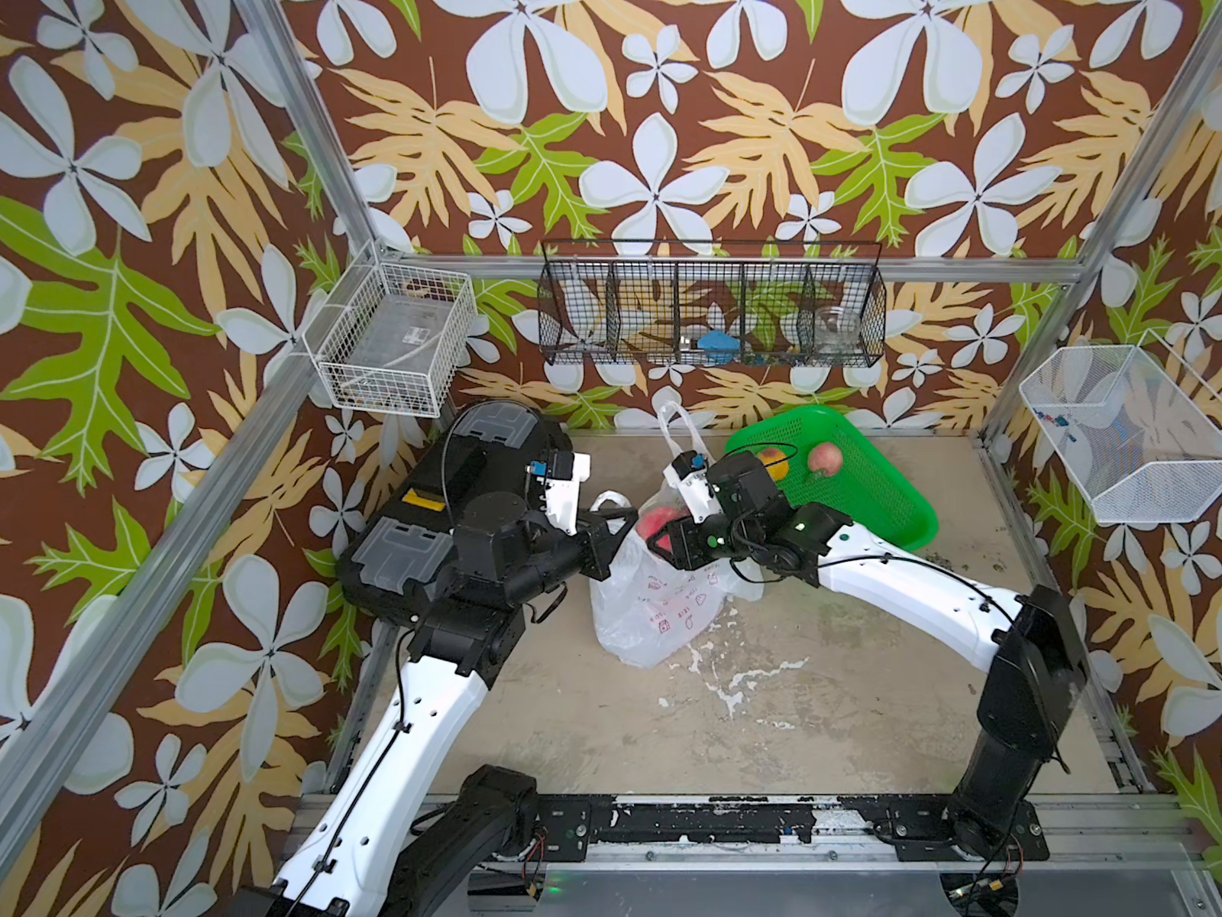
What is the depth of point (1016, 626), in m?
0.47
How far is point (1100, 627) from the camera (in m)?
0.94
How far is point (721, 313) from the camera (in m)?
1.03
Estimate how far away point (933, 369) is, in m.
1.15
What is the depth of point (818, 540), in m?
0.58
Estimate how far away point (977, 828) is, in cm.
65.5
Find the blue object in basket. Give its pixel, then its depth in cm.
(719, 347), 96.2 cm
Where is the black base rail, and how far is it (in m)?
(916, 827), 0.756 m
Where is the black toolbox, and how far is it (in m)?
(496, 445), 0.969 m
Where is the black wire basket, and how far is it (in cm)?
(644, 302), 98.7 cm
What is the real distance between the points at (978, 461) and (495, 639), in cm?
108.4
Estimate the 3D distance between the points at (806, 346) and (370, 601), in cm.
81.2
